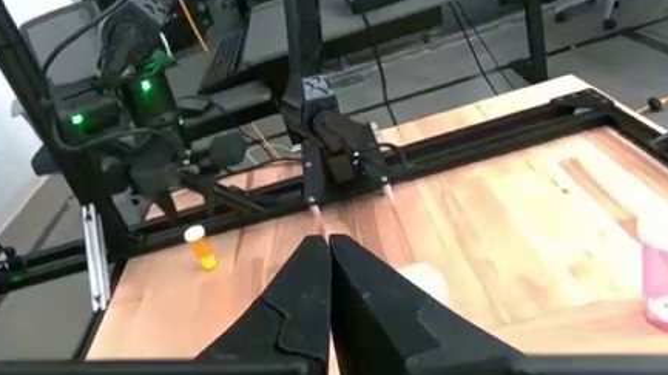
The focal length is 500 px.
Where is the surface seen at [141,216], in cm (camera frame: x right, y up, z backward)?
(-33.2, -5.0, -83.4)

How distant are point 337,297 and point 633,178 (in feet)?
2.04

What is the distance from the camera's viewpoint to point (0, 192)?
280.9 centimetres

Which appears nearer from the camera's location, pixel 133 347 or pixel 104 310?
pixel 133 347

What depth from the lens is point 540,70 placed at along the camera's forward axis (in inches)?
106.25

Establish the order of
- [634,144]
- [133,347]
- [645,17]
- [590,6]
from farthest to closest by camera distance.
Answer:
[590,6] → [645,17] → [634,144] → [133,347]

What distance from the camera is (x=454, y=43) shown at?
3587 mm

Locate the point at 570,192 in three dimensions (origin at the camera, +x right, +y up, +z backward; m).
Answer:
(0.275, -0.005, -0.616)

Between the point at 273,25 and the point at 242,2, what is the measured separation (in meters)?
2.41

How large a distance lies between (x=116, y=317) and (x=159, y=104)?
0.30 m

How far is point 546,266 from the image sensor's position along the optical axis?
52.9cm

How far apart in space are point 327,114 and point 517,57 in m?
2.75

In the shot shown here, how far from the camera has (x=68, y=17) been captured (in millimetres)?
2463

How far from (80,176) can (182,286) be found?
0.22 metres

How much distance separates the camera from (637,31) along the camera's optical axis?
2.97 metres

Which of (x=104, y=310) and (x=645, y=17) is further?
(x=645, y=17)

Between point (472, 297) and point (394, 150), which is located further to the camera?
point (394, 150)

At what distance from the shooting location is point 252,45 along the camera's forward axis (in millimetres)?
1115

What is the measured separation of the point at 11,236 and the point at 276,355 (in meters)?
3.43

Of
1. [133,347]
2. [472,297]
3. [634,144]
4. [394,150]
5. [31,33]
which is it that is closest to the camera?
[472,297]

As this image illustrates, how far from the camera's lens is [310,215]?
725mm

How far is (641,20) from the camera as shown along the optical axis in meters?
3.04

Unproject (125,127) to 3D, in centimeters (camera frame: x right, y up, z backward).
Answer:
(-23.7, 6.8, -54.6)
